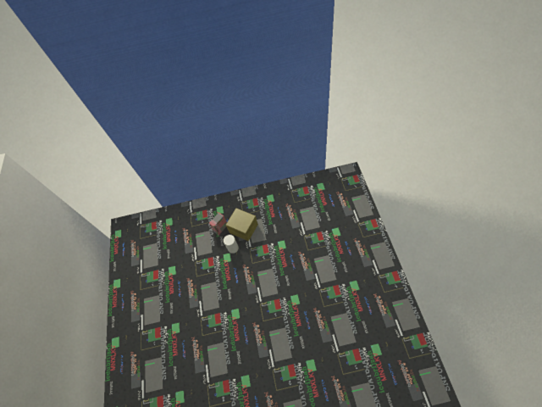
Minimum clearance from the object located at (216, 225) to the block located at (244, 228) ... 2.0cm
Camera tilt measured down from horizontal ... 59 degrees
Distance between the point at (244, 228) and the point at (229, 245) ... 6.6cm
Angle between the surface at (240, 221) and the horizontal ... 0 degrees
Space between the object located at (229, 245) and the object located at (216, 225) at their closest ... 5.0cm
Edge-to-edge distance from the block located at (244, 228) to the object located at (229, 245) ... 2.3cm
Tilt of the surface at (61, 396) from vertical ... 0 degrees
